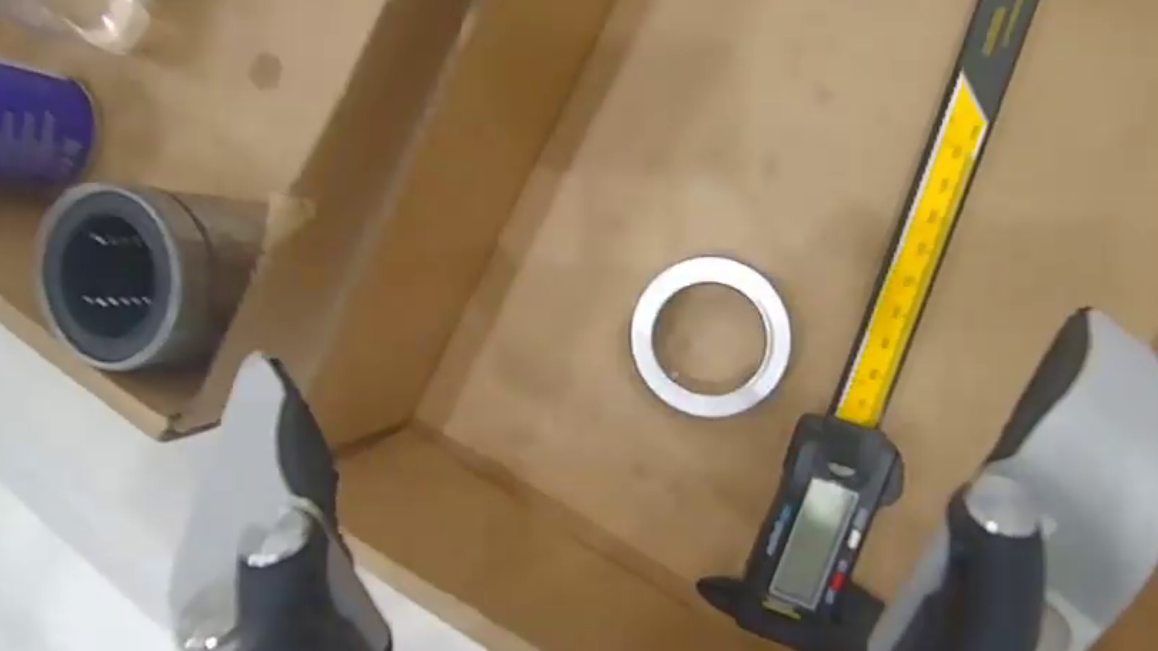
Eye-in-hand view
[request] If the black digital caliper were dragged vertically to the bottom of the photo, would the bottom-right quarter contain it?
[reply] yes
[request] In pixel coordinates, is x of the dark grey metal cylinder at pixel 137,277 minus x of the black digital caliper negative or positive?
[reply] negative
[request] If the photo were flipped horizontally, which side would the dark grey metal cylinder at pixel 137,277 be on, left or right?
[reply] right
